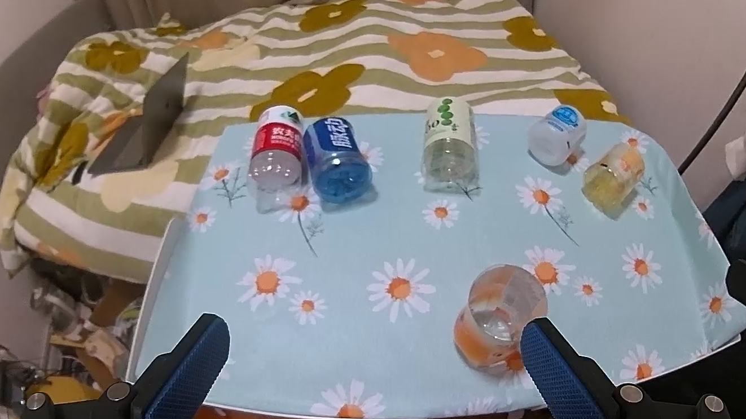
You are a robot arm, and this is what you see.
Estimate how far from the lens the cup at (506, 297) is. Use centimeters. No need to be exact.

28 cm.

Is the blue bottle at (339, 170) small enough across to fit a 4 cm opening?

No.

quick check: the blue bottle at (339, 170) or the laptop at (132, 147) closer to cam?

The blue bottle.

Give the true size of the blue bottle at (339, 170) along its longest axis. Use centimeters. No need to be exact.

10 cm.

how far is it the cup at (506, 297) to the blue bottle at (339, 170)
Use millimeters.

205 mm.

